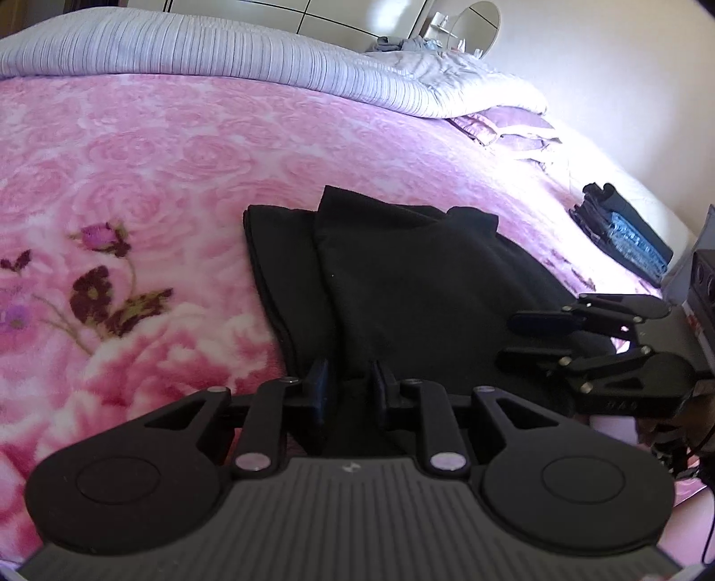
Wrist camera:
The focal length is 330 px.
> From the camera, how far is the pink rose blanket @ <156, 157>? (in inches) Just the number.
10.8
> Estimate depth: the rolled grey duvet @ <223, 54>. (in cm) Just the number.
55.8
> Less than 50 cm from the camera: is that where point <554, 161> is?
Nope.
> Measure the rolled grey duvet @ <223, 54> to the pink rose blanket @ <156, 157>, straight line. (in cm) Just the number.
50.1
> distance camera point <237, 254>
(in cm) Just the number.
21.7
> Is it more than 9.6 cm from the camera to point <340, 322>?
Yep.
